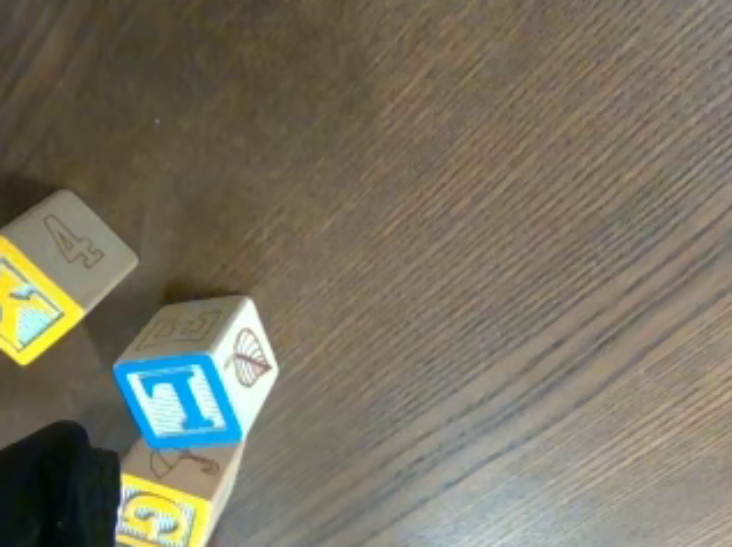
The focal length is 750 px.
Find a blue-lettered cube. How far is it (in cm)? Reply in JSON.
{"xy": [199, 368], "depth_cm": 20.0}
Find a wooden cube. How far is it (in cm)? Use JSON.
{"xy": [45, 268], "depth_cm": 19.4}
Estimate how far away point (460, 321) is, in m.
0.223
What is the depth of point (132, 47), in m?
0.199
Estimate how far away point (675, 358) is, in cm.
22.1
